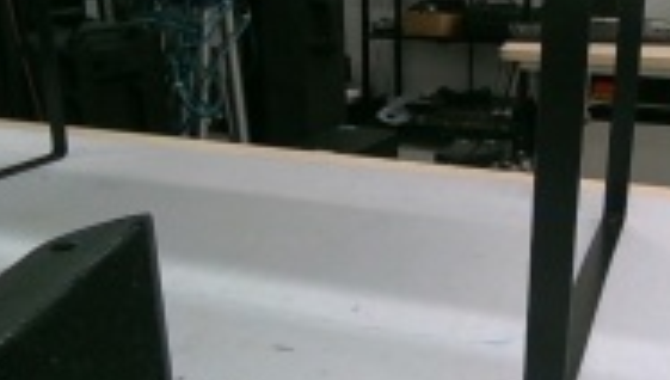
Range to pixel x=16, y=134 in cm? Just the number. 60.2
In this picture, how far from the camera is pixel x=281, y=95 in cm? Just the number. 221.2
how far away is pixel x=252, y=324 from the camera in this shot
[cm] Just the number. 29.9
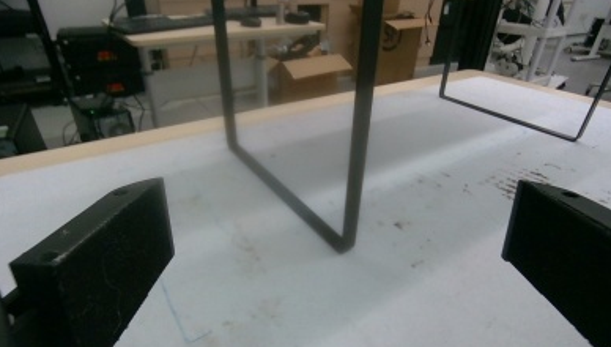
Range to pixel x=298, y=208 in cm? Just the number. 28.1
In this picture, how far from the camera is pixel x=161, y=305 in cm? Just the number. 19.8
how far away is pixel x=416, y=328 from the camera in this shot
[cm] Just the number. 18.9
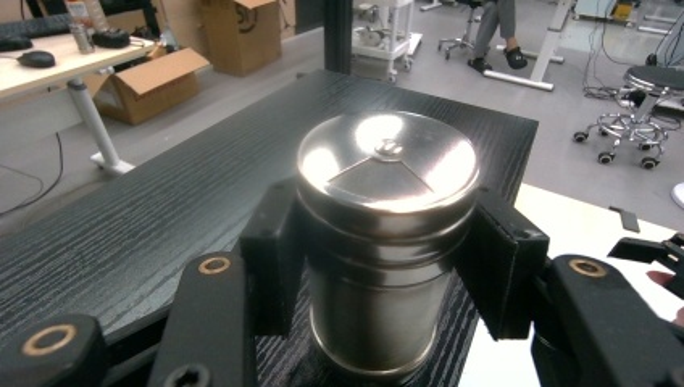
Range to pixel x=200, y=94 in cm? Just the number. 232.7
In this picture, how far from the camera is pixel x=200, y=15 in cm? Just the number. 246.2
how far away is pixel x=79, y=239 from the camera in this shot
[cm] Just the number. 15.9
